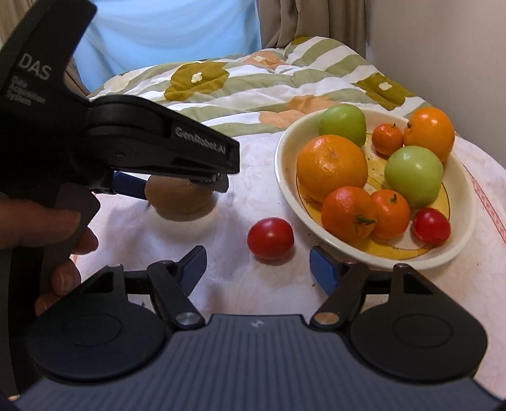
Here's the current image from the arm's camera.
If the glossy red tomato at <271, 237> and the brown kiwi are sorted by x with reverse=True, which ends up last, the glossy red tomato at <271, 237> or the brown kiwi? Answer: the brown kiwi
If the wrist camera were aimed at the glossy red tomato at <271, 237>, which way should it pan to aim at the brown kiwi, right or left? Answer: left
